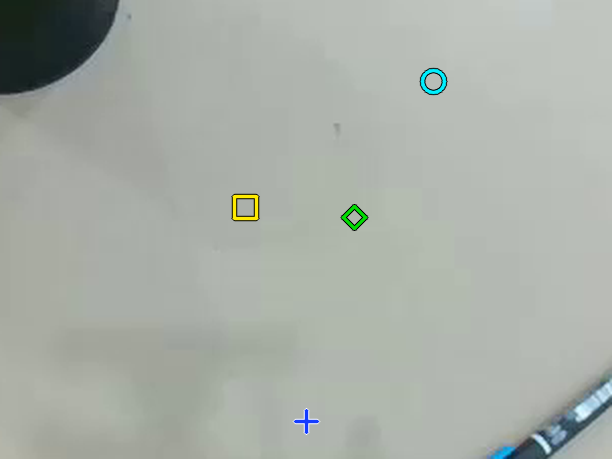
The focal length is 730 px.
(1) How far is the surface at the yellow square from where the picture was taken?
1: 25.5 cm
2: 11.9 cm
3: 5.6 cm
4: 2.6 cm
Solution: 1
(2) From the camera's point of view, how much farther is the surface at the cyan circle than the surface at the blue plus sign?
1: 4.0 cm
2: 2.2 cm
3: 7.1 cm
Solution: 1
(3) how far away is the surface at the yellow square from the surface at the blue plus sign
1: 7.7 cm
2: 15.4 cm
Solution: 1
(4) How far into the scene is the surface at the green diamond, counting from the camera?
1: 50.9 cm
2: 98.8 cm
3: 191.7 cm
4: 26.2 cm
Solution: 4
